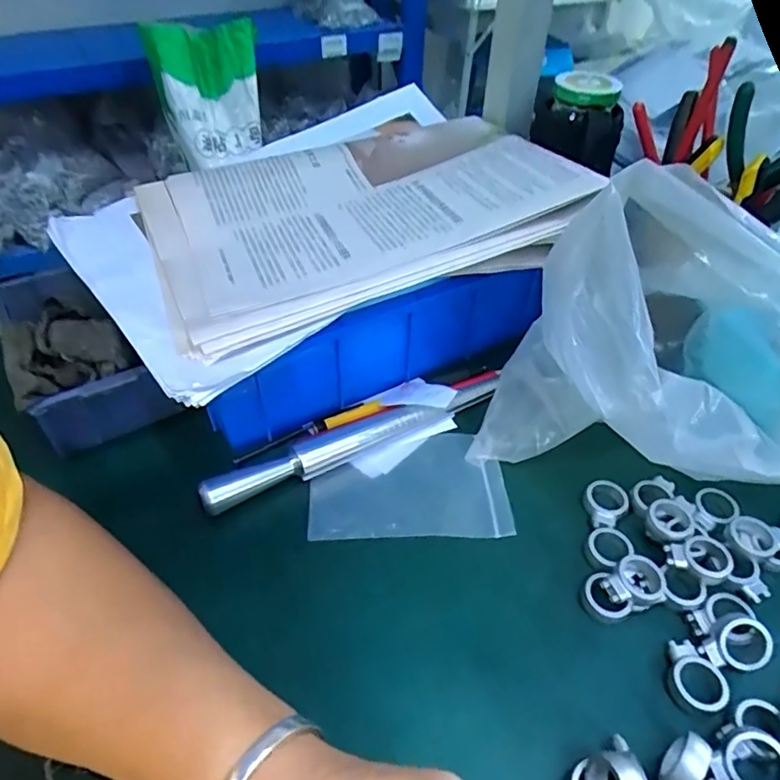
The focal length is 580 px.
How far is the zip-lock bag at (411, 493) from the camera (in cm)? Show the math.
Edges: (308, 495), (507, 492)
Real size: about 12.8 cm
Apparent size = sqrt((507 - 308)^2 + (495 - 492)^2) = 199 px
Depth = focal length * real size / apparent size = 580 * 12.8 / 199 = 37.3 cm
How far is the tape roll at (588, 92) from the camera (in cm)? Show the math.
Edges: (554, 84), (620, 95)
Real size: about 4.9 cm
Apparent size = sqrt((620 - 554)^2 + (95 - 84)^2) = 67 px
Depth = focal length * real size / apparent size = 580 * 4.9 / 67 = 42.4 cm
